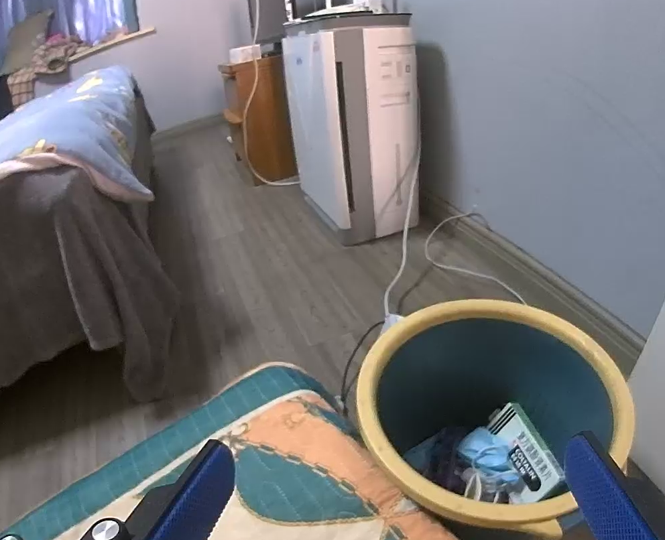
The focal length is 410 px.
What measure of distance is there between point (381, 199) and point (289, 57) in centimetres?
49.5

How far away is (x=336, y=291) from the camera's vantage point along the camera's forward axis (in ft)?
3.031

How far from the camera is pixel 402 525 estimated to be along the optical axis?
0.857 feet

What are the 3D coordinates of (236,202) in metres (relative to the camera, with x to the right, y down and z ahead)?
(-0.351, -0.247, 1.459)

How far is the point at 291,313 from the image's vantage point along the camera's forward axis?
0.883 m

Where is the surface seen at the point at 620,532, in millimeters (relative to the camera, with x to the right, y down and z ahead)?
(58, 54, 57)

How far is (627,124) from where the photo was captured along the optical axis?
496mm

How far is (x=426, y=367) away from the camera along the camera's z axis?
1.400 ft

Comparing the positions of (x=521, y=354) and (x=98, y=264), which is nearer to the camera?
(x=521, y=354)

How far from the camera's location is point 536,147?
705 millimetres

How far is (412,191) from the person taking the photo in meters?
1.062

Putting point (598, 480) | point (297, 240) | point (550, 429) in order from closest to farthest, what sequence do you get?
1. point (598, 480)
2. point (550, 429)
3. point (297, 240)

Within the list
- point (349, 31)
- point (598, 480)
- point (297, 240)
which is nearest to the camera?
point (598, 480)

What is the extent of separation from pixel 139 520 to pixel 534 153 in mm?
827

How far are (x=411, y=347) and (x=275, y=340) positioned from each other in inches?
18.00

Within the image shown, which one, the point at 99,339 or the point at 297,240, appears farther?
the point at 297,240

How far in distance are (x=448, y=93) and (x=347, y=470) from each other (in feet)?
2.906

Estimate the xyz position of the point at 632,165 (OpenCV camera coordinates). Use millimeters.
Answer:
(459, -186, 512)

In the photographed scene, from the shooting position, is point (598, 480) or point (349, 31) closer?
point (598, 480)

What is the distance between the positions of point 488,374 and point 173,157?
226.1 cm

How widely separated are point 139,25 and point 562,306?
3082 mm

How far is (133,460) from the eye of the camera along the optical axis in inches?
13.31

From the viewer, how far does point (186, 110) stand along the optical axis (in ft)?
9.191
